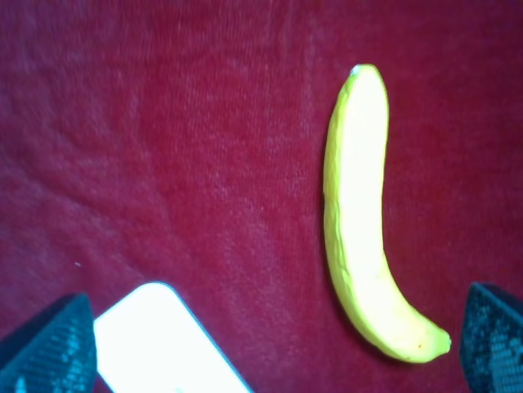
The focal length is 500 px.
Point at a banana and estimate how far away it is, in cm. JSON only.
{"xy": [373, 302], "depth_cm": 29.4}
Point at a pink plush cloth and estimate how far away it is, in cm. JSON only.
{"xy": [164, 123], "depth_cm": 31.1}
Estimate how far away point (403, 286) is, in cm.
33.0
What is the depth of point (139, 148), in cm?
30.9
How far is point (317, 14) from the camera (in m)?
0.319
